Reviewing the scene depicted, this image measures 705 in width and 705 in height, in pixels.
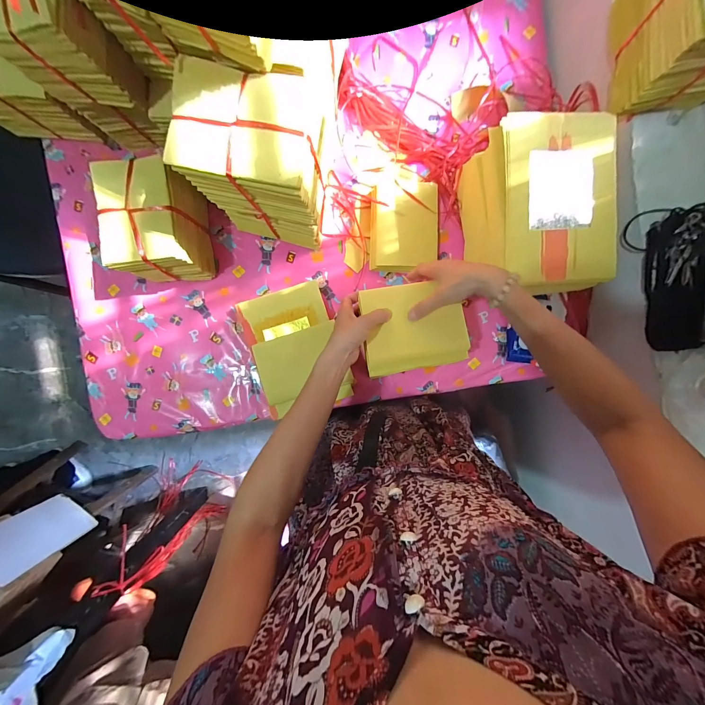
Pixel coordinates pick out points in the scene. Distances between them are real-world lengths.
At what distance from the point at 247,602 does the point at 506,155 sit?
0.61 meters

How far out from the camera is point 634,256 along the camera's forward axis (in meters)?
0.49

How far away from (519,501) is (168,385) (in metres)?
0.61

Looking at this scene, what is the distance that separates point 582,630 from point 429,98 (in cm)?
77.0

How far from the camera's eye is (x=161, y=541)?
1084mm

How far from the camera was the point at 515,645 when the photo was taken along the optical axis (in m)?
0.16

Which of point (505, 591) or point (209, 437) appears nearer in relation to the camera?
point (505, 591)

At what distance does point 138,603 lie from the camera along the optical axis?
105.9 cm

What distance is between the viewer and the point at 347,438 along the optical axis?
49.8 centimetres

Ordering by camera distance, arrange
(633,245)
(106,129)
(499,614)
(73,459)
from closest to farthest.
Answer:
(499,614) → (633,245) → (106,129) → (73,459)

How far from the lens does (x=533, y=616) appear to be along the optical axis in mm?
169

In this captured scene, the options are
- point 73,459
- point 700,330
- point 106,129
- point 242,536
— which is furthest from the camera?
point 73,459

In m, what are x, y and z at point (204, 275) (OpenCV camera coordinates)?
(-0.274, -0.143, 0.563)

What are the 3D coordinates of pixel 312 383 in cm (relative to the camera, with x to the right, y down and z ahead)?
(-5.1, 4.0, 39.7)

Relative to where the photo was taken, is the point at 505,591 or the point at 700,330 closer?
the point at 505,591

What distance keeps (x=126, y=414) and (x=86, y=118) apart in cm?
51.9

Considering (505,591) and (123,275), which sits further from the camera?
(123,275)

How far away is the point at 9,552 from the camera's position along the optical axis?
0.87m

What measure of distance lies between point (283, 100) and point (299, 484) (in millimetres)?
591

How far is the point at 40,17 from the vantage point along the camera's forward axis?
1.100 feet

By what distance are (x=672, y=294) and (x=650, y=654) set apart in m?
0.50

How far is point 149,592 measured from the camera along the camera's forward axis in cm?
110.9

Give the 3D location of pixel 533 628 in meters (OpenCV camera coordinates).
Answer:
(0.098, 0.149, 0.165)
